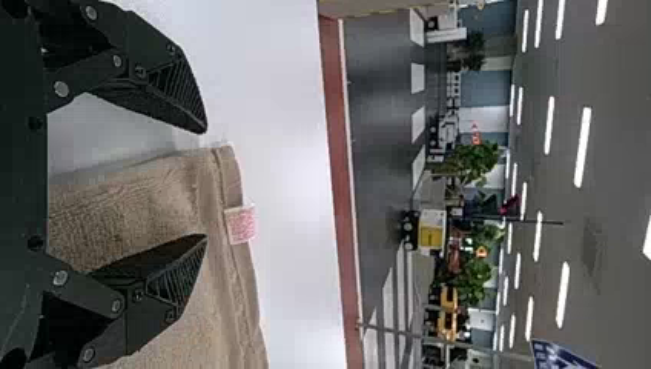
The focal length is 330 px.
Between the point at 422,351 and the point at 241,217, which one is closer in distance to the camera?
the point at 241,217

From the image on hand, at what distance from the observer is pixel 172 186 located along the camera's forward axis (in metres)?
0.19

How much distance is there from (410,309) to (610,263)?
11.126 ft

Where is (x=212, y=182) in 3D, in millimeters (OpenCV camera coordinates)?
(-73, -1, 214)

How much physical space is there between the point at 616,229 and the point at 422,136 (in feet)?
14.36

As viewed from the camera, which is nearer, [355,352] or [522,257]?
[355,352]

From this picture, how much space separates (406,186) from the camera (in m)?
5.90

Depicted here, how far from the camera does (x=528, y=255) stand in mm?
8807

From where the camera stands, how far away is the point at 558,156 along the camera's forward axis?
21.432 feet

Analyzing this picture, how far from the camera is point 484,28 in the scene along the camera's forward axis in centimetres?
1272.1

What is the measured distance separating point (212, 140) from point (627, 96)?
520.7cm

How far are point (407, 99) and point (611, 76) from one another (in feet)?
9.09

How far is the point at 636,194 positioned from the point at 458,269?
7479 mm

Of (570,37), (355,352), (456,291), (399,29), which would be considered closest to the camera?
(355,352)

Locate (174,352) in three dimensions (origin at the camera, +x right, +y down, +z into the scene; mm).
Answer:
(-88, 99, 193)

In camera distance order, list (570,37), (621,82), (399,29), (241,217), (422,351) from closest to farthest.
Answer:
(241,217), (621,82), (399,29), (570,37), (422,351)

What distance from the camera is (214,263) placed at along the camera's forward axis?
21.8 centimetres

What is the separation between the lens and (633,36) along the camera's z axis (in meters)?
3.80

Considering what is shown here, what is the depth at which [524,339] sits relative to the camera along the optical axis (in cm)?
894.7

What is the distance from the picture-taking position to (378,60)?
3933mm

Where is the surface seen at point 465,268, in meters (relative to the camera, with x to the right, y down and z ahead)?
(4.365, 2.650, 10.304)

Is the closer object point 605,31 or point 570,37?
point 605,31

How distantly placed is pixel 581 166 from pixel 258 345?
6.35 metres
